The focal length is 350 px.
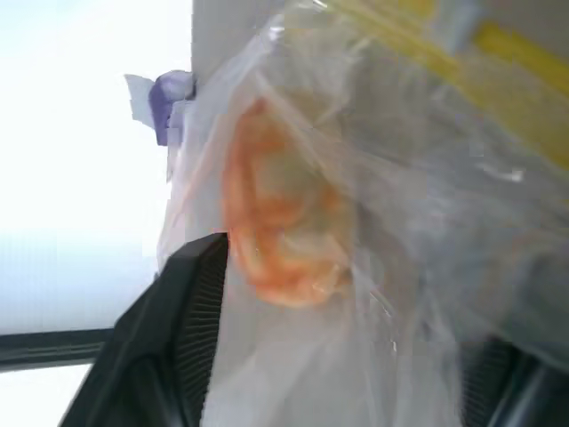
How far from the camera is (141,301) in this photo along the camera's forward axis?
70 mm

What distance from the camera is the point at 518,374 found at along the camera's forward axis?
6.5cm

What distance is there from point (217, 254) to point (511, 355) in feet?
0.215

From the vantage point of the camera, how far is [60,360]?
0.709m

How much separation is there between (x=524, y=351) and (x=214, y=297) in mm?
63

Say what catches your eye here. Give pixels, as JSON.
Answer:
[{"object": "snack", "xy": [275, 230]}]

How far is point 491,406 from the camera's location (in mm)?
68

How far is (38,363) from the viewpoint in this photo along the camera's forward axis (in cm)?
69.5

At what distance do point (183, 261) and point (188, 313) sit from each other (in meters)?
0.014

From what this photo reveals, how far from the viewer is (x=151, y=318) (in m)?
0.064

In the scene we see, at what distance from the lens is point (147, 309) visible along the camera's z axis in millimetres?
66

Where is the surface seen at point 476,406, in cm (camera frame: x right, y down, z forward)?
(4.0, 4.0, 7.1)

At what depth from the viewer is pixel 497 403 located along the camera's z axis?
67 millimetres

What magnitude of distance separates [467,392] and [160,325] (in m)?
0.065

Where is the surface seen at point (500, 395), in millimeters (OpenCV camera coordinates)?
(42, 35, 67)
